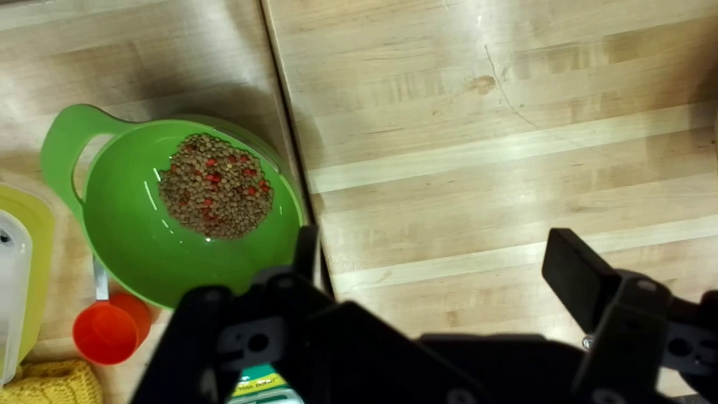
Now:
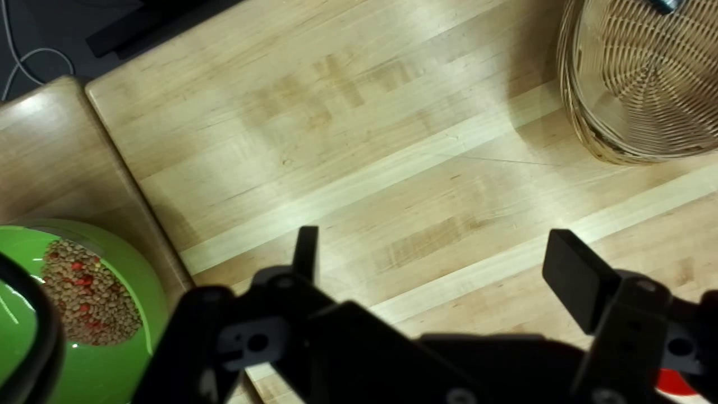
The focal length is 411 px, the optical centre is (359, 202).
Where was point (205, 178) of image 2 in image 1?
[354, 108]
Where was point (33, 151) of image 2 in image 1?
[188, 35]
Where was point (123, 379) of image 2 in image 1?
[236, 273]
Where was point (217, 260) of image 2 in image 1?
[340, 185]
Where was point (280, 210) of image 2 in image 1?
[414, 156]
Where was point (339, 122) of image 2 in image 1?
[499, 89]
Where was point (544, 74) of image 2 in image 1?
[692, 96]
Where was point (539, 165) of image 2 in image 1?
[648, 173]
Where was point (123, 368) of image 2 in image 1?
[233, 262]
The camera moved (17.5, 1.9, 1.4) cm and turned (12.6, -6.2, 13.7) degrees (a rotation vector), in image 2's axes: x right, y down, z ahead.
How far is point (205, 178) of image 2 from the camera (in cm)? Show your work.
Match in image 1: (354, 108)
Lens distortion: small
Corrected for the turn = (354, 108) rotated by (-12.6, 6.2, -13.7) degrees = (387, 198)
Parallax in x = 387 - 205 = 182 px
Pixels from centre = 387 - 359 = 28 px
Depth = (focal length * move right - pixels from centre * move ahead) / parallax = (411 * 17.5 - 28 * 1.4) / 182 = (7192.5 - 39.2) / 182 = 7153.3 / 182 = 39.3 cm
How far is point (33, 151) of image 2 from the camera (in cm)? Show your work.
Match in image 1: (188, 35)
Lens distortion: small
Corrected for the turn = (188, 35) rotated by (-12.6, 6.2, -13.7) degrees = (224, 172)
Parallax in x = 224 - 33 = 191 px
Pixels from centre = 224 - 359 = -135 px
Depth = (focal length * move right - pixels from centre * move ahead) / parallax = (411 * 17.5 - (-135) * 1.4) / 191 = (7192.5 - (-189)) / 191 = 7381.5 / 191 = 38.6 cm
